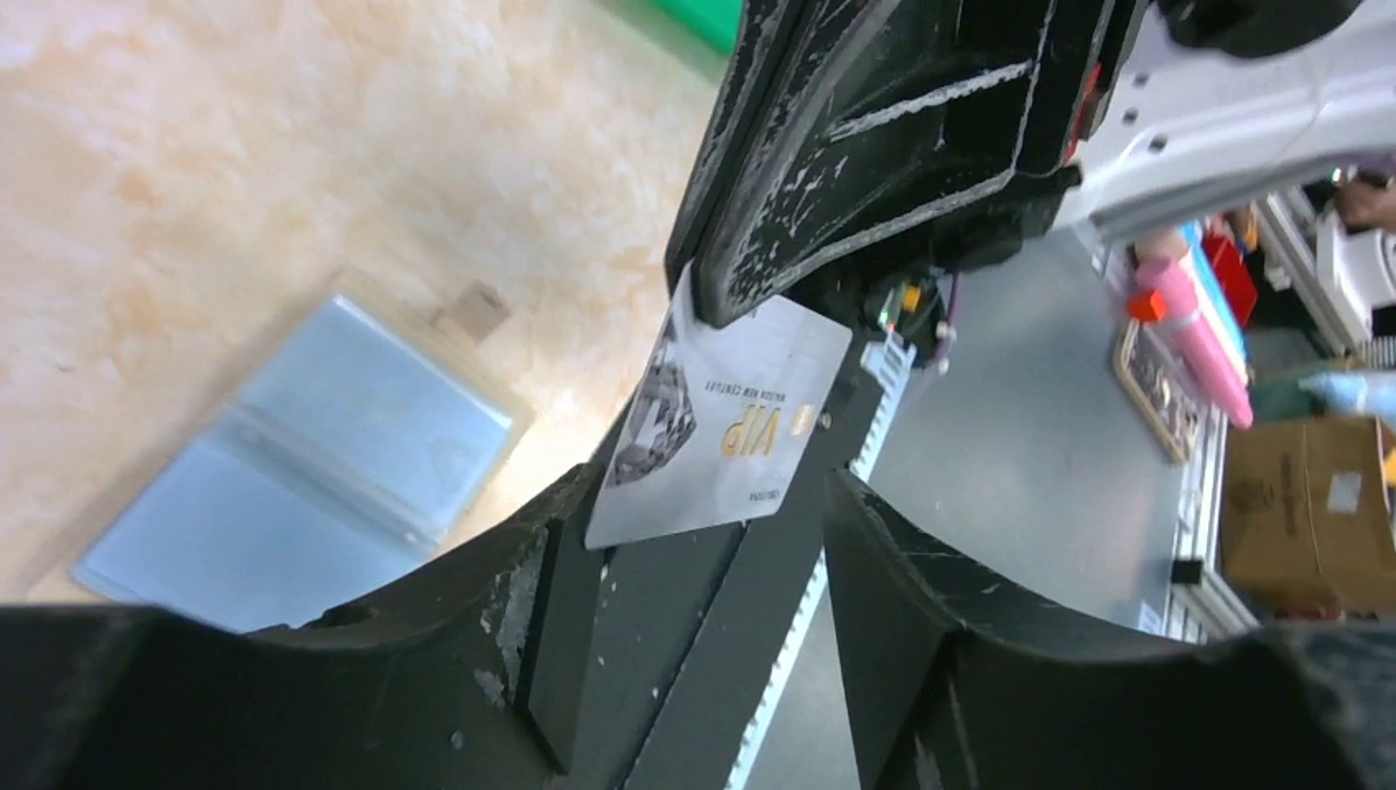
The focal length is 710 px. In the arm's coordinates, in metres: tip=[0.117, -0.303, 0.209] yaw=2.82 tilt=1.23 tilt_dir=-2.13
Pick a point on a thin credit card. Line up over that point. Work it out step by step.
Thin credit card: pixel (725, 412)
Where the gripper would land: (705, 488)
Gap right in the picture ~ -0.002 m
Gap up in the picture ~ 0.014 m
Picture right, in the arm's axes = (cos(yaw), sin(yaw)) = (cos(2.82), sin(2.82)) = (-0.949, 0.316)
Picture up, in the arm's axes = (-sin(yaw), cos(yaw)) = (-0.316, -0.949)
Move = gap right * picture right + gap up * picture up = -0.002 * (-0.949, 0.316) + 0.014 * (-0.316, -0.949) = (-0.003, -0.014) m
New position = tip + move = (0.117, -0.303) + (-0.003, -0.014) = (0.114, -0.317) m
Length of the move = sqrt((-0.003)**2 + (-0.014)**2) = 0.014 m
Lined up before the move (within 0.02 m)? 0.014 < 0.02, so yes
